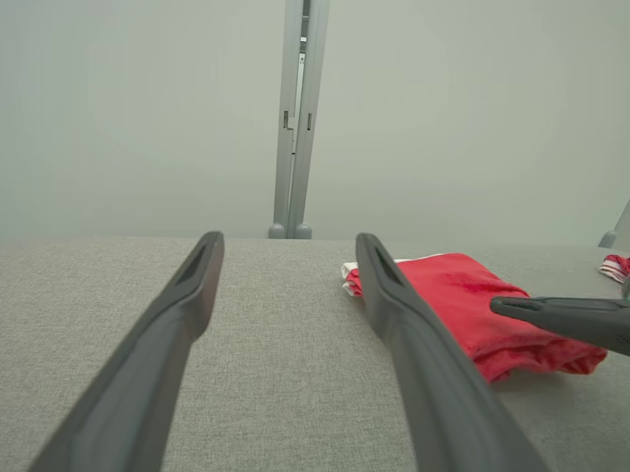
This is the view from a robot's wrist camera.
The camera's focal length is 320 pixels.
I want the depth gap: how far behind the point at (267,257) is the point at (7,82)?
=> Around 11.6 centimeters.
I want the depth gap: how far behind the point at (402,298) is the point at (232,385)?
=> Around 15.0 centimeters.
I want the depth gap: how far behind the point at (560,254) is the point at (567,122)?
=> Around 28.2 centimeters.
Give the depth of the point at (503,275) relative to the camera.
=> Around 43.1 centimeters.
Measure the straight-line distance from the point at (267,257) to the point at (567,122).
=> Around 82.8 centimeters.
